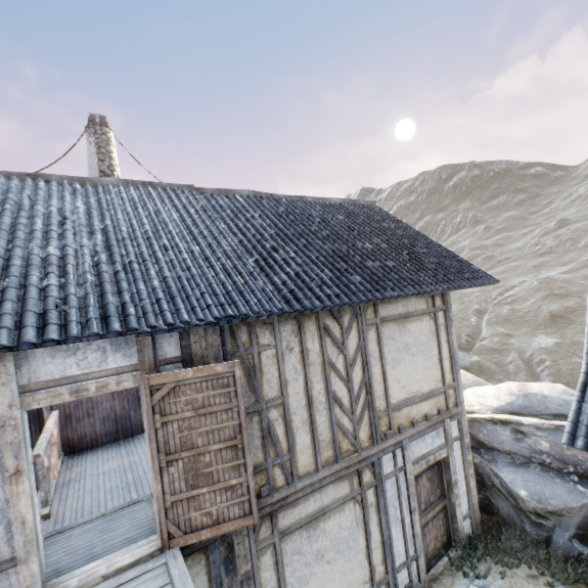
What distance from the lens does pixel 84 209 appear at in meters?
5.73

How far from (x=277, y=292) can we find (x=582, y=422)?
532 centimetres

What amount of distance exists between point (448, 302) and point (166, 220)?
21.0 ft

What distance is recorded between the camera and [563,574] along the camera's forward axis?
6.09 meters

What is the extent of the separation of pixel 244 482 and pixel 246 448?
17.4 inches

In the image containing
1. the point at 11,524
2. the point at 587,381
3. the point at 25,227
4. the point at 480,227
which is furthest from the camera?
the point at 480,227

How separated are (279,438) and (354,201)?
7570mm

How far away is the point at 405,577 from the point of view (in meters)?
6.22

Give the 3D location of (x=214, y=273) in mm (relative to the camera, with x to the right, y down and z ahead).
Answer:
(-1209, -307, 4962)

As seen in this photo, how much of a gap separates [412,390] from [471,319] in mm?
36405

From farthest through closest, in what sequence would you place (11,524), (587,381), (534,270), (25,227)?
(534,270)
(587,381)
(25,227)
(11,524)

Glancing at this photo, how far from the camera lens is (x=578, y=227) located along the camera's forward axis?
5306cm

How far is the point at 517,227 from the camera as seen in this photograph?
68948 millimetres

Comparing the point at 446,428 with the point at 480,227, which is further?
the point at 480,227

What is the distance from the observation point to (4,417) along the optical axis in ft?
11.2

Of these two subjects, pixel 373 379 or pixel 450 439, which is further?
pixel 450 439

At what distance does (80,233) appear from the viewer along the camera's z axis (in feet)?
16.2

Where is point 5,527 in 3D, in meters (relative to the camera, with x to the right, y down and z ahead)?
(-3.03, 2.45, 3.39)

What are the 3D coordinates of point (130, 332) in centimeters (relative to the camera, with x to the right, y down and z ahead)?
(-183, 44, 365)

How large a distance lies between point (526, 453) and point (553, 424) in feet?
3.04

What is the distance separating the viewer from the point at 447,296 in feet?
25.4

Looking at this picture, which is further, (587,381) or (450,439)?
(450,439)

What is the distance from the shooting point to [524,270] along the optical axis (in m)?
48.5
